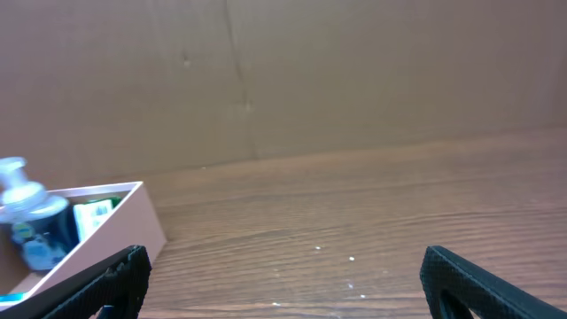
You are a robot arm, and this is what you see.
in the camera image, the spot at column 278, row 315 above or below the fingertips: below
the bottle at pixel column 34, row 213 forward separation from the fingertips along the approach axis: 8.5 inches
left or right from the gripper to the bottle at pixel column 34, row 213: left
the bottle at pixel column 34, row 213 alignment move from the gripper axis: 12.0 inches left and 5.4 inches down
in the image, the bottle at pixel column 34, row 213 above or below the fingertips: above
